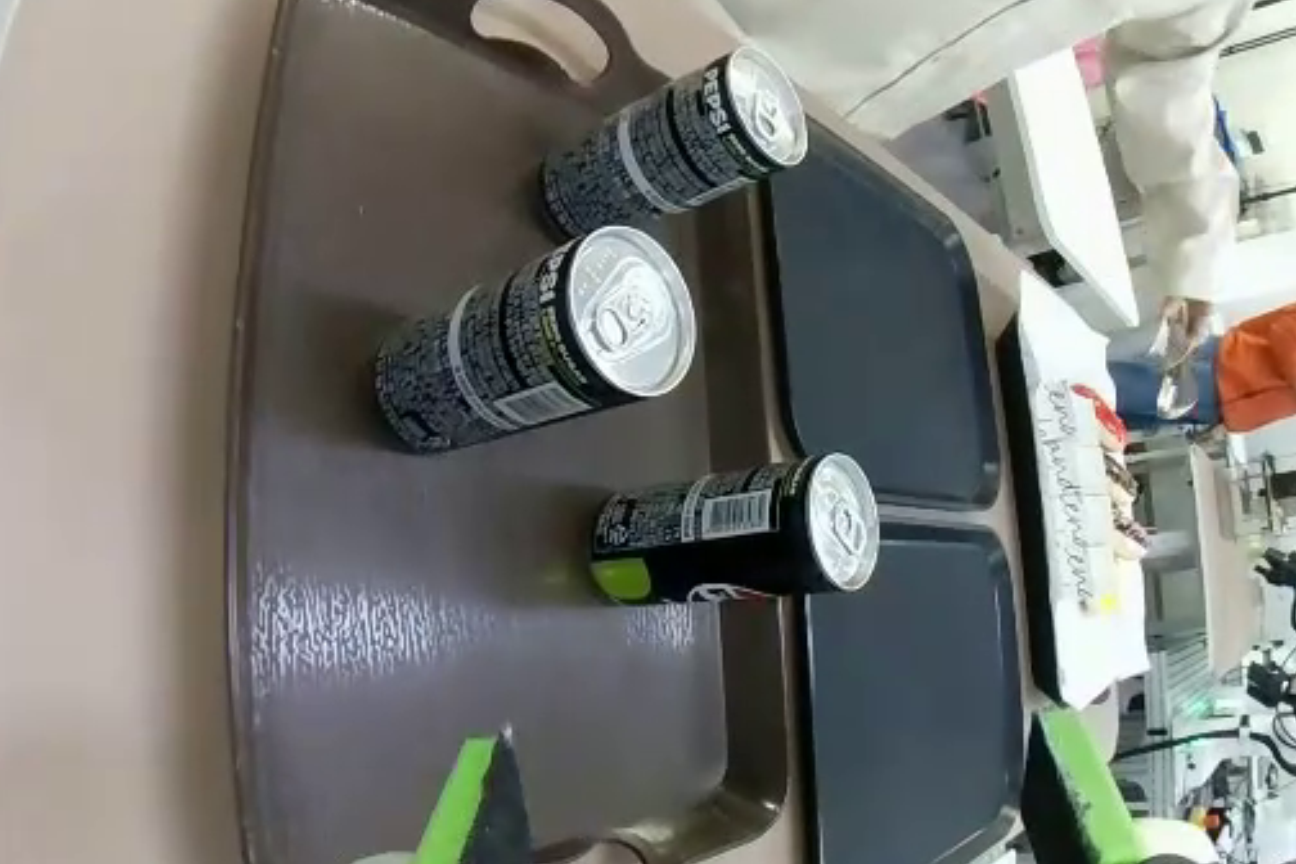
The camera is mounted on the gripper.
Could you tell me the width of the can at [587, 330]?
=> 4.5 cm
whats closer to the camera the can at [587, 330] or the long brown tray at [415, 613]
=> the can
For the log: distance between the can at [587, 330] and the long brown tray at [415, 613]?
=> 14.0 cm
